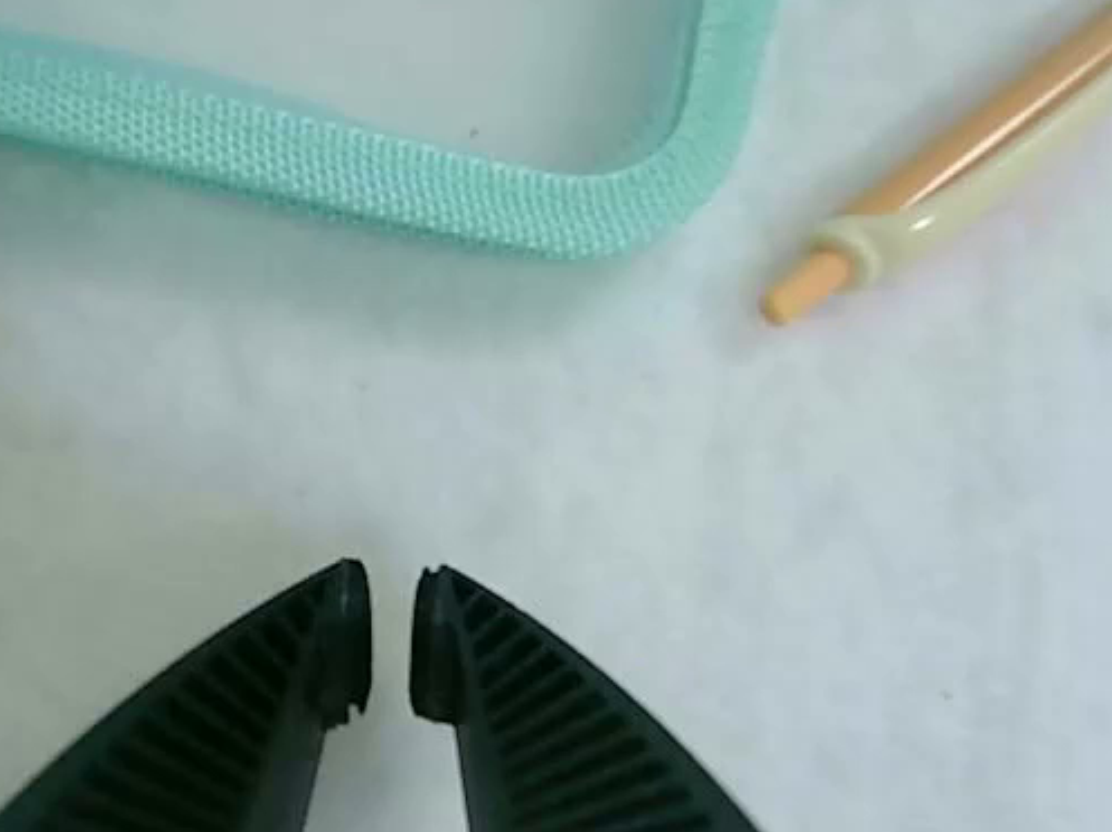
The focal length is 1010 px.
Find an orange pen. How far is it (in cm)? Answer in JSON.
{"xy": [954, 150], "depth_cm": 16.8}
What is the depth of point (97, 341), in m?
0.164
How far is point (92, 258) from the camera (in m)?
0.165
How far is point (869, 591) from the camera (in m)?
0.170
